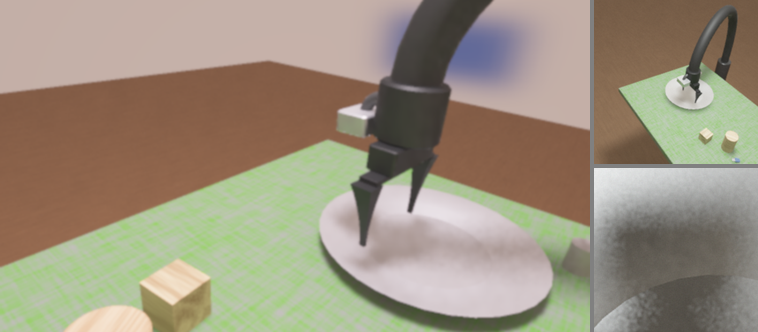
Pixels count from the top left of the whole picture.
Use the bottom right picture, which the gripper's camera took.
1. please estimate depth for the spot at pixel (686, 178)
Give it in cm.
11.9 cm.
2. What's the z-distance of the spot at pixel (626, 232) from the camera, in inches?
4.7 in.
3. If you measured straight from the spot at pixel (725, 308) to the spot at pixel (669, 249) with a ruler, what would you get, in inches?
1.5 in.
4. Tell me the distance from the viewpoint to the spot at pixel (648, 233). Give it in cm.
12.3 cm.
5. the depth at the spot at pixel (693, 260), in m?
0.130 m.
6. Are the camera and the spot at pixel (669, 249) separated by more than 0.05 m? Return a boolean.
True
